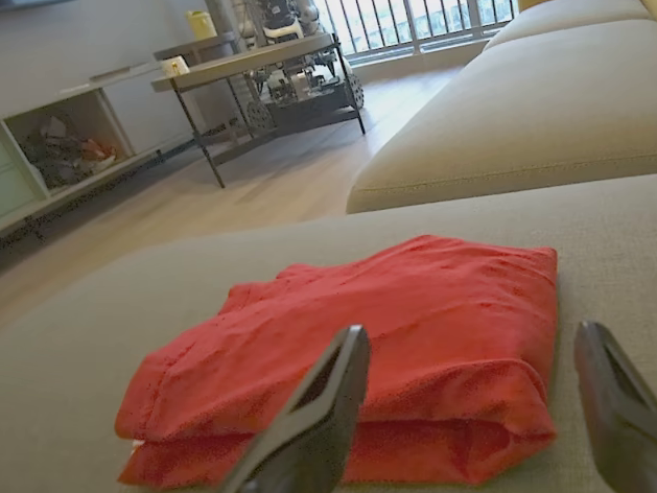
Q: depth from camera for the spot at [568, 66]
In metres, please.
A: Somewhere near 0.945 metres.
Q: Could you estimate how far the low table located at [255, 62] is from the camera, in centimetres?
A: The camera is 222.5 centimetres from the low table located at [255, 62].
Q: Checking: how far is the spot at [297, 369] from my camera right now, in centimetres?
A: The depth is 24.8 centimetres.
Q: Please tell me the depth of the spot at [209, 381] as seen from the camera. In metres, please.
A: Roughly 0.279 metres from the viewpoint.
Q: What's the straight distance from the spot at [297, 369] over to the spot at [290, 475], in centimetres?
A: ~17.3 centimetres
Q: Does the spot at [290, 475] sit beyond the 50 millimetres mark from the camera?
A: Yes
